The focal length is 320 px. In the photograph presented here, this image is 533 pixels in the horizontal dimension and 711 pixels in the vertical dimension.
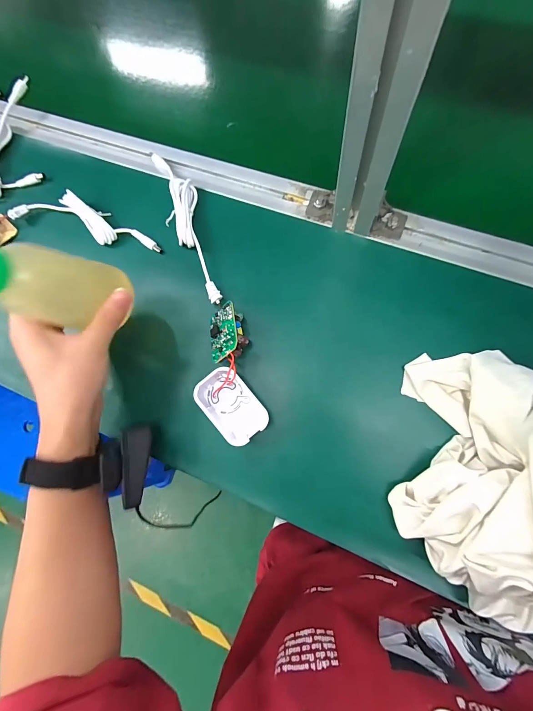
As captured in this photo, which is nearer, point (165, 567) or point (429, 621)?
point (429, 621)

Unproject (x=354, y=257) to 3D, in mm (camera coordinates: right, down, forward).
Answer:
(96, -106, 346)

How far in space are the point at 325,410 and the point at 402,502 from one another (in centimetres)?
11.5

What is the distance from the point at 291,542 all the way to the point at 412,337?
0.314 meters

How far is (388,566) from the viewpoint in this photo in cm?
30.2

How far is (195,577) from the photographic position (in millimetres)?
1085

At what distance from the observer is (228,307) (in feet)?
1.063

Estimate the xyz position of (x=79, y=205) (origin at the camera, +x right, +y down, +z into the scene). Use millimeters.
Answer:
(-217, -174, 371)

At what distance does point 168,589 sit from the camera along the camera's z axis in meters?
1.076

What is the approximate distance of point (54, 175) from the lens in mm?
405

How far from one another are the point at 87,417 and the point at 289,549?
0.322 metres

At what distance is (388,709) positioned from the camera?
0.688 ft

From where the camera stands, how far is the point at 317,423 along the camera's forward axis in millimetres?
356

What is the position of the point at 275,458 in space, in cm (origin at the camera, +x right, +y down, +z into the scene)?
(0.9, 11.0, 34.1)

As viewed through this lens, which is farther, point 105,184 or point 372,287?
point 105,184

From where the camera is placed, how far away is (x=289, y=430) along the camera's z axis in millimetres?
351

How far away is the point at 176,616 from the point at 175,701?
3.275 ft

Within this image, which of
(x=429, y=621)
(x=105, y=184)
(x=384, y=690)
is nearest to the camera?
(x=384, y=690)

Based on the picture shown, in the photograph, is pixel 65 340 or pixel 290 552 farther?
pixel 290 552

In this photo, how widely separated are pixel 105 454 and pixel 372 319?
0.295m

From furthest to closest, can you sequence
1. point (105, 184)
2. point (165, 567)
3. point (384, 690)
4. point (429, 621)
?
point (165, 567) → point (105, 184) → point (429, 621) → point (384, 690)

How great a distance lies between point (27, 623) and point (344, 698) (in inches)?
9.64

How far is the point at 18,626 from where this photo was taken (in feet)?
0.817
